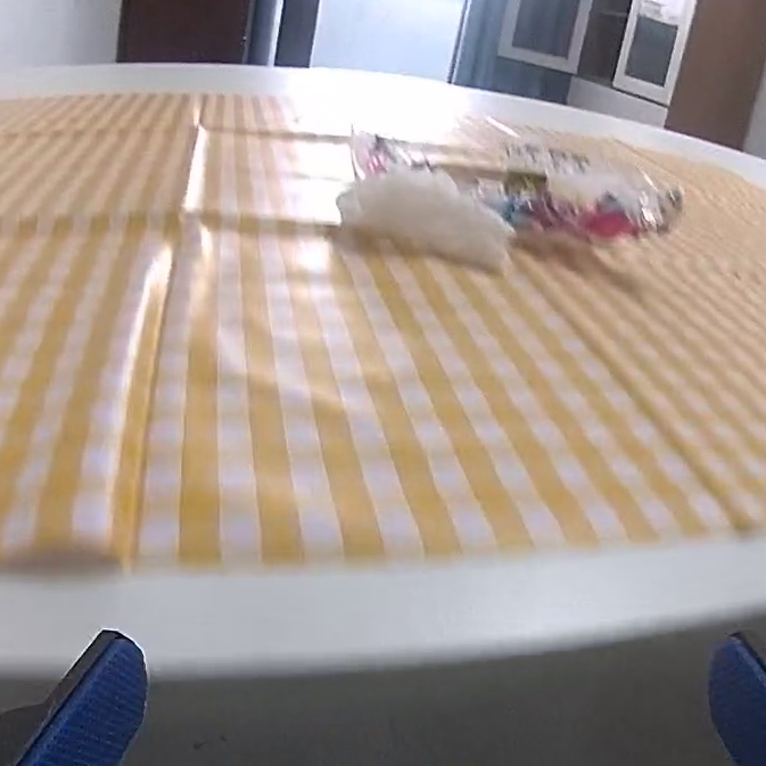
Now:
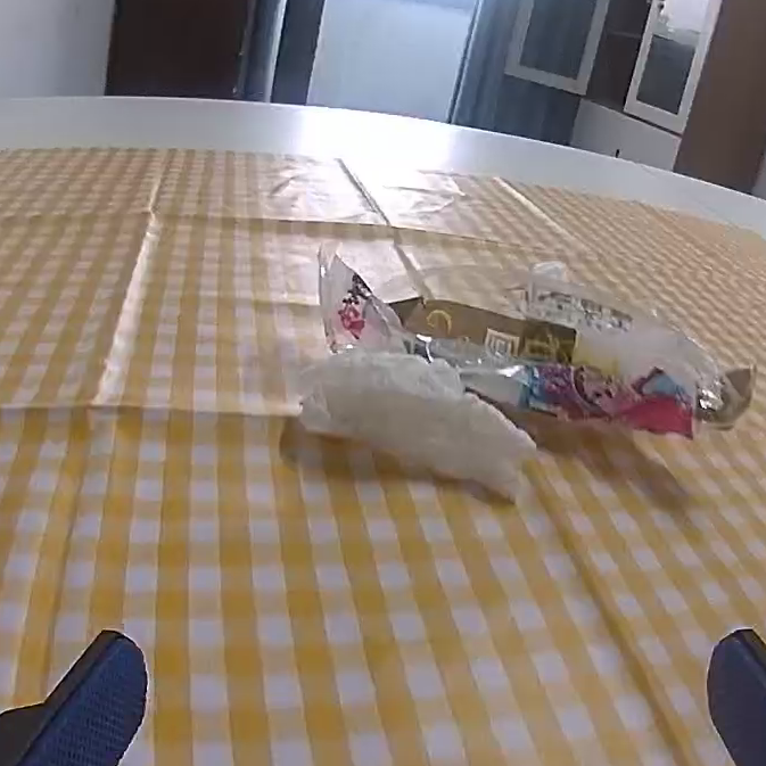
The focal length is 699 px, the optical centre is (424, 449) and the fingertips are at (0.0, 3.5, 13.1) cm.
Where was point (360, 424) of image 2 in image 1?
[383, 212]
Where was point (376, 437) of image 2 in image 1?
[395, 222]
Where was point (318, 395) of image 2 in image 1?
[353, 199]
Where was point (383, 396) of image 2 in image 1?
[399, 190]
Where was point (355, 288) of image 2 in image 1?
[378, 144]
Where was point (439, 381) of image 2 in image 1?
[442, 184]
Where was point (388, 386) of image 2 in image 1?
[404, 184]
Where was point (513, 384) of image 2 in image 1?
[498, 203]
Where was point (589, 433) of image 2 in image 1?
[560, 246]
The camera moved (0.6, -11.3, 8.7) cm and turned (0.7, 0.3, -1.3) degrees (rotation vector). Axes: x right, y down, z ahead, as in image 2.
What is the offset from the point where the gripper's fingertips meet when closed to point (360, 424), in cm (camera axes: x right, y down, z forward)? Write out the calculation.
Match in image 1: (383, 212)
Lens distortion: small
Without the rotation = (383, 212) rotated by (-0.7, -0.3, 1.3) degrees = (385, 221)
Disparity in y = 221 - 424 = -203 px
Pixels from centre = 221 - 449 = -228 px
Depth = (focal length * move down - pixels from centre * move ahead) / disparity = (699 * (-11.3) - (-228) * 8.7) / (-203) = (-7898.7 - (-1983.6)) / (-203) = -5915.1 / (-203) = 29.1 cm
Right of the camera = (x - centre x) * depth / focal length = (360 - 424) * 29.1 / 699 = -2.7 cm
Down from the camera = (y - centre y) * depth / focal length = (424 - 449) * 29.1 / 699 = -1.0 cm
From the fingertips = (right, down, depth) - fingertips = (-2.7, -1.0, 29.1) - (0.0, 3.5, 13.1) = (-2.7, -4.5, 16.0) cm
Between the fingers? no
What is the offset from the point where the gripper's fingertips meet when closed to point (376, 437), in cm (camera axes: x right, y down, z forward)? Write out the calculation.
Match in image 1: (395, 222)
Lens distortion: small
Without the rotation = (395, 222) rotated by (-0.7, -0.3, 1.3) degrees = (396, 231)
Disparity in y = 231 - 437 = -206 px
Pixels from centre = 231 - 449 = -218 px
Depth = (focal length * move down - pixels from centre * move ahead) / disparity = (699 * (-11.3) - (-218) * 8.7) / (-206) = (-7898.7 - (-1896.6)) / (-206) = -6002.1 / (-206) = 29.1 cm
Right of the camera = (x - centre x) * depth / focal length = (376 - 424) * 29.1 / 699 = -2.0 cm
Down from the camera = (y - centre y) * depth / focal length = (437 - 449) * 29.1 / 699 = -0.5 cm
From the fingertips = (right, down, depth) - fingertips = (-2.0, -0.5, 29.1) - (0.0, 3.5, 13.1) = (-2.0, -4.0, 16.0) cm
Between the fingers? no
